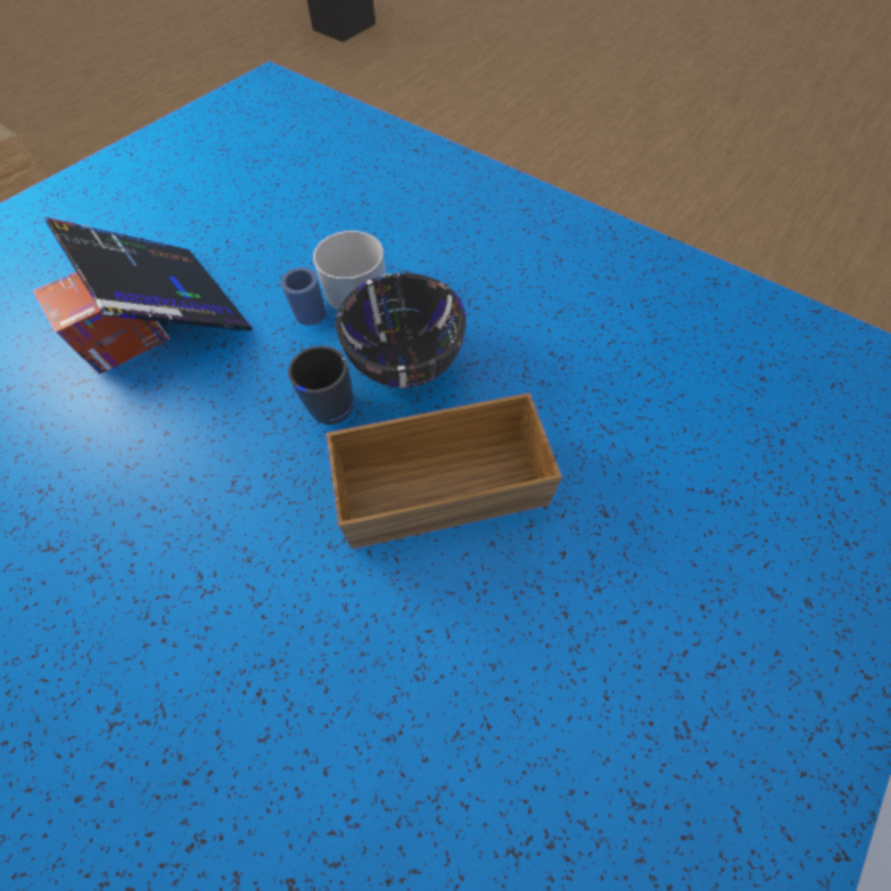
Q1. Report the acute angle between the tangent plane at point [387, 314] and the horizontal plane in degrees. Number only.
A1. 58

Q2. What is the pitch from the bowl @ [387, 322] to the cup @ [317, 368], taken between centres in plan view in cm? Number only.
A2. 9

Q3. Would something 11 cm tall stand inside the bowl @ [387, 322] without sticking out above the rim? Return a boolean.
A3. false

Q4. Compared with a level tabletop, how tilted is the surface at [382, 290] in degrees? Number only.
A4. 82

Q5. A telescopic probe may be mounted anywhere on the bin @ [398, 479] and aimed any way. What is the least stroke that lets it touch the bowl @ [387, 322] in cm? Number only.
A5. 5

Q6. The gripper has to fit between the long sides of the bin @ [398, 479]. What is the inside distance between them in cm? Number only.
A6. 8

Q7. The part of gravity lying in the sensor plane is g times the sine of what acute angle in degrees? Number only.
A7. 29

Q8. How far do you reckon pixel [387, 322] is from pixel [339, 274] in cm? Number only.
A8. 11

